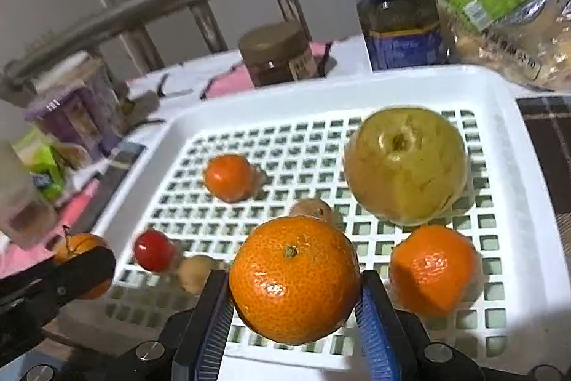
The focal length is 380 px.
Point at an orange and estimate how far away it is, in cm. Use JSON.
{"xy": [296, 280], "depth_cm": 10.1}
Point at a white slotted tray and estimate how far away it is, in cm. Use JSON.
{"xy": [548, 215], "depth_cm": 16.4}
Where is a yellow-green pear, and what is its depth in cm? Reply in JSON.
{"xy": [407, 163], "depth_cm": 17.7}
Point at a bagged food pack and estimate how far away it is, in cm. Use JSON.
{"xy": [520, 12], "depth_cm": 25.5}
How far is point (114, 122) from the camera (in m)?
0.46
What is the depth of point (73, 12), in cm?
100.9
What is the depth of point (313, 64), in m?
0.39
